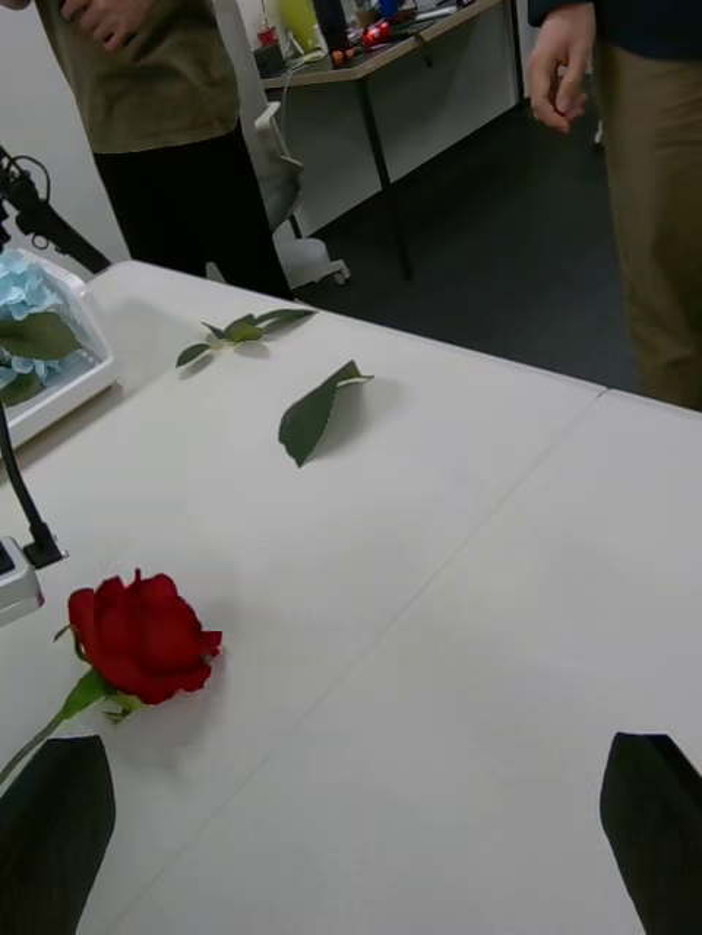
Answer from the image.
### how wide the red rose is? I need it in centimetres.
~8.3 cm

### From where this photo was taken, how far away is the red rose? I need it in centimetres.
~32.1 cm

